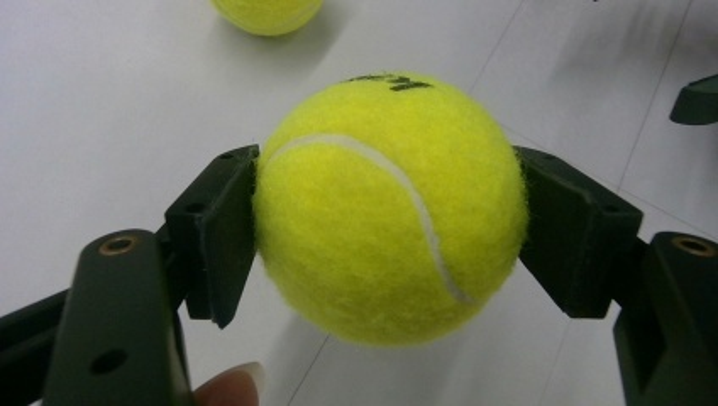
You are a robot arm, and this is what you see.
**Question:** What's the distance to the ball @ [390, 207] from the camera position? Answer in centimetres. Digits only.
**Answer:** 7.7

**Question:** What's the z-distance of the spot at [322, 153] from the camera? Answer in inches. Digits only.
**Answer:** 3.2

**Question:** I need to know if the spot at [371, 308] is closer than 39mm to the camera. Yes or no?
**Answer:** no

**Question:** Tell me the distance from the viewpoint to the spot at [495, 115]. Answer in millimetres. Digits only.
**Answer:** 202

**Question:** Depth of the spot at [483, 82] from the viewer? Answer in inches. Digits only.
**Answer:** 8.2

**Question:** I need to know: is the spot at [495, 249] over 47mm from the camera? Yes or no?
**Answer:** yes

